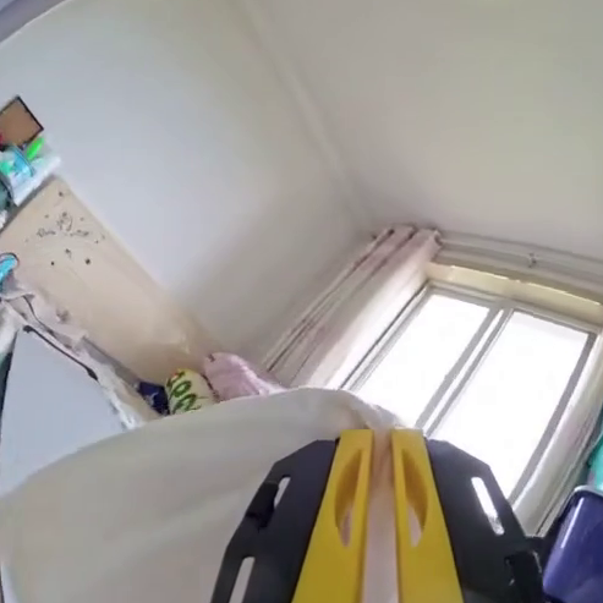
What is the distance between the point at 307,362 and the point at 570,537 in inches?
88.67

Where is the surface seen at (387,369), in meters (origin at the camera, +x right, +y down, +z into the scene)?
(0.725, 0.569, 2.842)

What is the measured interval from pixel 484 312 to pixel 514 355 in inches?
22.08

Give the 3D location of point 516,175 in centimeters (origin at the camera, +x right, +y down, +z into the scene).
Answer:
(154.6, -109.4, 232.3)

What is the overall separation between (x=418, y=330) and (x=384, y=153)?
1687 millimetres

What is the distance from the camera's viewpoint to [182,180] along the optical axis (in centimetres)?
274.7

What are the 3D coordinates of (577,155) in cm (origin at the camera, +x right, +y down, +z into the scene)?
(173.5, -117.5, 183.7)

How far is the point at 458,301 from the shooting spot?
3049 mm

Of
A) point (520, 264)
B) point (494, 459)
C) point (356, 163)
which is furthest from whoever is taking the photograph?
point (356, 163)

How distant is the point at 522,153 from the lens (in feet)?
7.103

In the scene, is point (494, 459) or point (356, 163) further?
point (356, 163)

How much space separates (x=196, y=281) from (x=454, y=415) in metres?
2.312

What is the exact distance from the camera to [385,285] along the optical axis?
2991mm

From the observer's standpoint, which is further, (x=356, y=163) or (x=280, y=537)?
(x=356, y=163)

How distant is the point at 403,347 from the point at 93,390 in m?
2.384

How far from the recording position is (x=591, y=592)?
0.509m

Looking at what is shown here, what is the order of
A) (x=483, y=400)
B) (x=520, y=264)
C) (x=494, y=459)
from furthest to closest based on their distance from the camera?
(x=520, y=264) → (x=483, y=400) → (x=494, y=459)

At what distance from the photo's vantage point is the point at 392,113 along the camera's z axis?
274.3 centimetres

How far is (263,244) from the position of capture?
3281 millimetres

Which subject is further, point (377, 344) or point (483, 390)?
point (377, 344)

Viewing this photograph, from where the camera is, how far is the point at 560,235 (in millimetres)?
2326

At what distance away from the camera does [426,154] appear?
2.814 m

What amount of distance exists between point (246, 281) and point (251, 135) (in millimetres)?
1312
